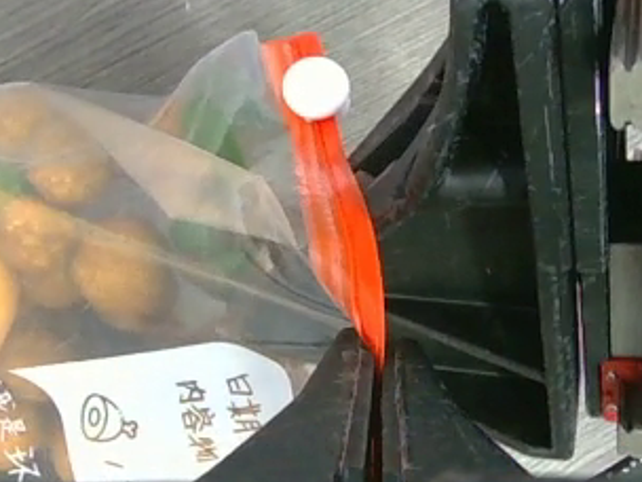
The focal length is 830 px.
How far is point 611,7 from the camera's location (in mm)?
99

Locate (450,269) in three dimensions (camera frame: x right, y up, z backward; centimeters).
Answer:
(2.3, -0.5, -14.8)

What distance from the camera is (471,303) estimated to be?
15.3 cm

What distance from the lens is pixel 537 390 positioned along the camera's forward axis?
0.513ft

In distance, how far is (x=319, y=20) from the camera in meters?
0.335

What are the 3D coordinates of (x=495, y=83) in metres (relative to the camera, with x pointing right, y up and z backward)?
(0.024, 0.022, -0.113)

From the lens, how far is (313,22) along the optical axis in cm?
33.4

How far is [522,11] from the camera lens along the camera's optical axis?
0.312 ft

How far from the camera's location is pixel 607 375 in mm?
143

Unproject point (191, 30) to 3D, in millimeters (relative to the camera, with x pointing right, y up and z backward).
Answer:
(-50, 81, -326)

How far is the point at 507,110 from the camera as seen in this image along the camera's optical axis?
119mm

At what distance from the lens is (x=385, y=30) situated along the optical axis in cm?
34.0
